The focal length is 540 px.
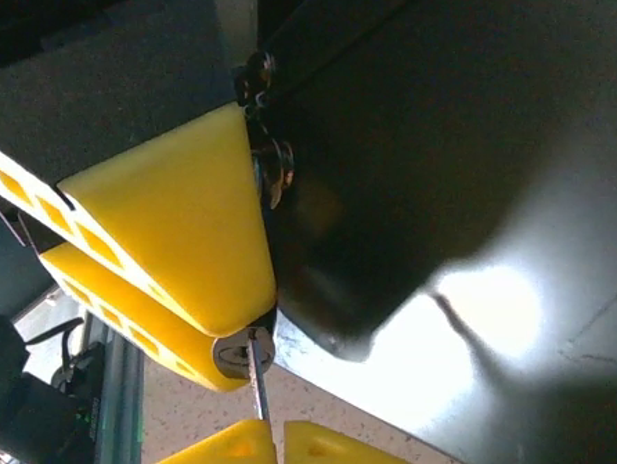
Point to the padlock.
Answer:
[240, 356]

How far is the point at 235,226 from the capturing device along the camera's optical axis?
94 mm

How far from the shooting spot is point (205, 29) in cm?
10.5

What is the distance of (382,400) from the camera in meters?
0.116

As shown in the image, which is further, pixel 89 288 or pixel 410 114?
pixel 89 288

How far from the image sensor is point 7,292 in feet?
2.398

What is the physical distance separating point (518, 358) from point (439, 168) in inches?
1.16

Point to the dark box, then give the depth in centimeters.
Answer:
(494,118), 7.0 centimeters

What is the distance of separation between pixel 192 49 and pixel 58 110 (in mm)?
27

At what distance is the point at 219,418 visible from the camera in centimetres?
36.9

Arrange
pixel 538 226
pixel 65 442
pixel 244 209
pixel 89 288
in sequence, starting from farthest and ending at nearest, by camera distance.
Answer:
pixel 65 442 > pixel 89 288 > pixel 244 209 > pixel 538 226

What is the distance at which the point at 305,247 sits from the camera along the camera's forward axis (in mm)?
125

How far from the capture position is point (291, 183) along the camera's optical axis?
0.400 ft

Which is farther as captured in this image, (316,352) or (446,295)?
(316,352)

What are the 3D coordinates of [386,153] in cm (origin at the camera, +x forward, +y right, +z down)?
(9.1, 1.3, -1.3)

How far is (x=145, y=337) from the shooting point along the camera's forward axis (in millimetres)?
138

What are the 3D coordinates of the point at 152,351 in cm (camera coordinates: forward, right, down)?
(13.7, -4.0, 3.1)

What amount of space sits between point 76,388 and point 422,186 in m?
0.489

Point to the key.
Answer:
(259, 395)
